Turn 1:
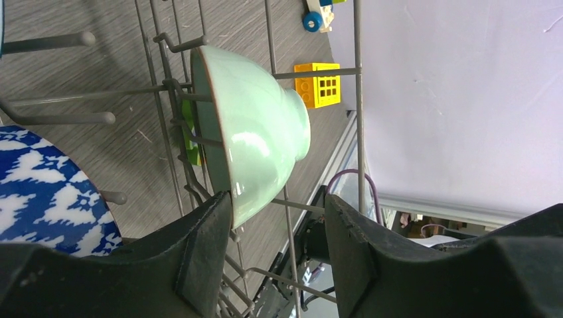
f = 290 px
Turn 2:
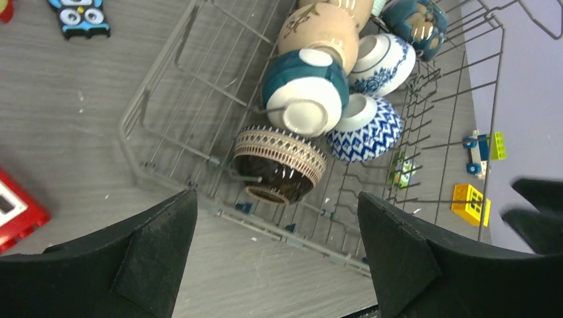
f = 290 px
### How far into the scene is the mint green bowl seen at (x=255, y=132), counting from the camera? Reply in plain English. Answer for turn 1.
The depth is 0.147 m.

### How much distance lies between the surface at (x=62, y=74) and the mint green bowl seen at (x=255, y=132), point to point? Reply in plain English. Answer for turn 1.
approx 0.144 m

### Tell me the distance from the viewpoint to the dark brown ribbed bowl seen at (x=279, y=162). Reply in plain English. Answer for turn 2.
0.291 m from the camera.

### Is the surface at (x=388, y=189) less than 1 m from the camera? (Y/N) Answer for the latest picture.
Y.

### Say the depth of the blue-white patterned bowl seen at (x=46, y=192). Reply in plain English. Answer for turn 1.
Roughly 0.094 m.

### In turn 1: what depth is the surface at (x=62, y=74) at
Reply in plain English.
Depth: 0.188 m.

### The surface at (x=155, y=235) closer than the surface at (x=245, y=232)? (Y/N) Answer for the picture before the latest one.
Y.

